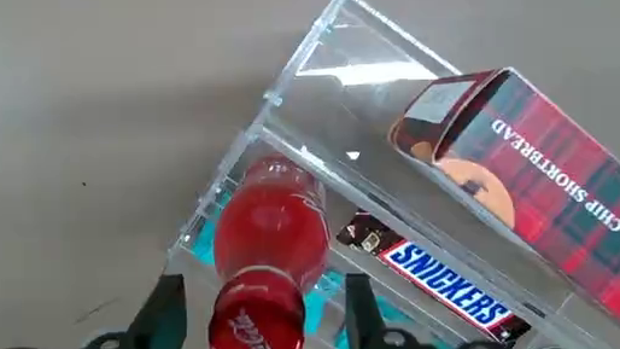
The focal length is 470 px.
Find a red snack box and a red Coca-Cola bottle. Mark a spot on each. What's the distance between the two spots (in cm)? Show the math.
Red snack box: pixel (483, 127), depth ≈ 15.1 cm
Red Coca-Cola bottle: pixel (272, 238), depth ≈ 17.2 cm
Offset in the image plane ≈ 8.1 cm
Depth offset = 17.2 - 15.1 = 2.1 cm
Straight-line distance = √(offset in the image plane² + depth offset²) = √(8.1² + 2.1²) = 8.4 cm
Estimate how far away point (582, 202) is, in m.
0.152
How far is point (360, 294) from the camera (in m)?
0.128
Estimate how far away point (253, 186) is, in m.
0.206
